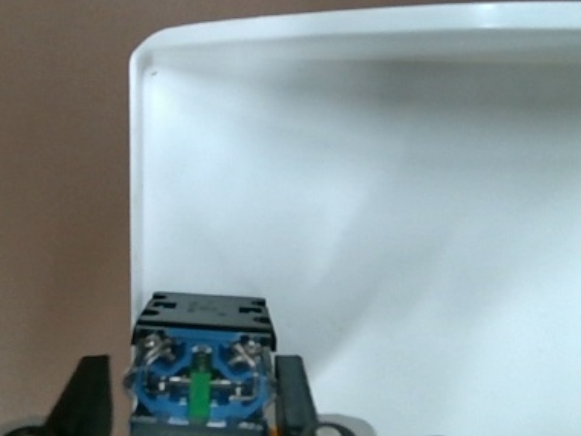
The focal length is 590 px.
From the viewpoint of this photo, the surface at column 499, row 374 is 195 mm away.
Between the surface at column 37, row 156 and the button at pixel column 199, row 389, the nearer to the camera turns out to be the button at pixel column 199, row 389.
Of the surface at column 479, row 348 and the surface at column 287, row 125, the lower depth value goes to the surface at column 287, row 125.
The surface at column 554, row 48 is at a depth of 134 mm.
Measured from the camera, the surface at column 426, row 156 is 174 mm away.
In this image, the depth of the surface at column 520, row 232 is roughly 181 mm.
